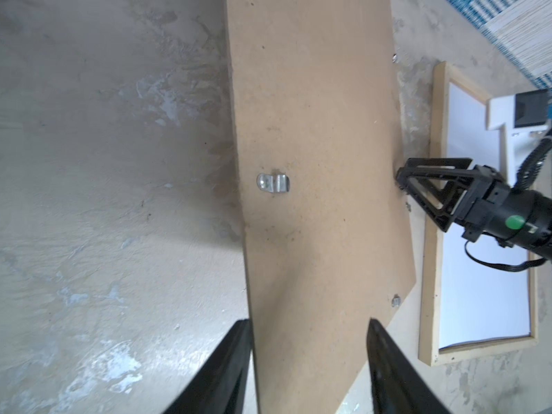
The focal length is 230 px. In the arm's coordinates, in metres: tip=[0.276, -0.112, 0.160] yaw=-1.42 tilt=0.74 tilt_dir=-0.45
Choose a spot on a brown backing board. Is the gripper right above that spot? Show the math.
Brown backing board: at (314, 89)
Where the gripper would land: (285, 316)
Error right in the picture ≈ 0.026 m
Error up in the picture ≈ 0.125 m
Picture right, in the arm's axes = (cos(yaw), sin(yaw)) = (cos(-1.42), sin(-1.42)) = (0.150, -0.989)
Picture up, in the arm's axes = (-sin(yaw), cos(yaw)) = (0.989, 0.150)
Move = error right · picture right + error up · picture up = 0.026 · (0.150, -0.989) + 0.125 · (0.989, 0.150) = (0.128, -0.007) m
Target = tip + move = (0.276, -0.112) + (0.128, -0.007) = (0.404, -0.119) m
Length of the move = √(0.128² + (-0.007)²) = 0.128 m
Lined up (within 0.02 m)? 0.128 ≥ 0.02, so no
